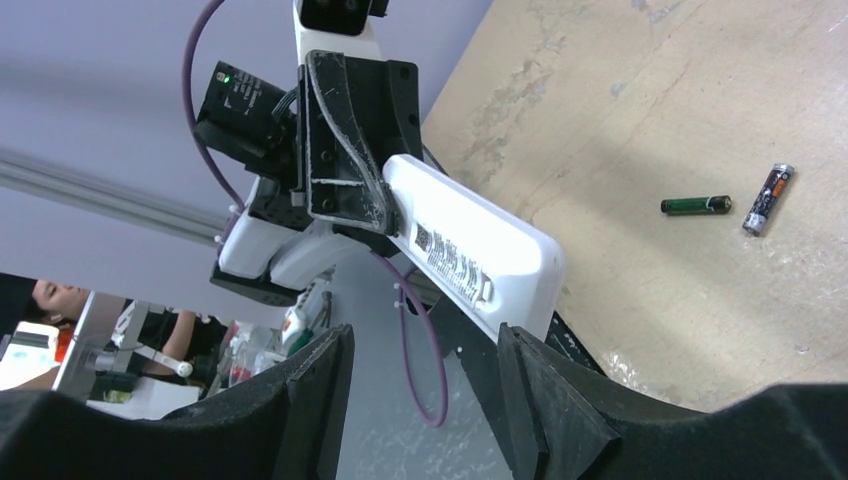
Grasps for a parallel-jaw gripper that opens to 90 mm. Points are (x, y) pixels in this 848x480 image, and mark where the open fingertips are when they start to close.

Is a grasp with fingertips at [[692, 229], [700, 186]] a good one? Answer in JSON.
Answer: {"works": true}

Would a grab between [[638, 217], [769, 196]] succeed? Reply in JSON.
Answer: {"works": false, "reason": "blocked"}

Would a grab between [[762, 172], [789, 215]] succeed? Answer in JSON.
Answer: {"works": false, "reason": "slips"}

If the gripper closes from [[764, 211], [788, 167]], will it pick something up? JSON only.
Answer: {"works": false, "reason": "finger_hits_object"}

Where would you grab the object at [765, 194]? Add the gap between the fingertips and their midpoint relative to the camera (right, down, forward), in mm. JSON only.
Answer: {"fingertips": [[745, 196], [795, 210]], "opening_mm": 29, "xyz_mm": [204, -26, 259]}

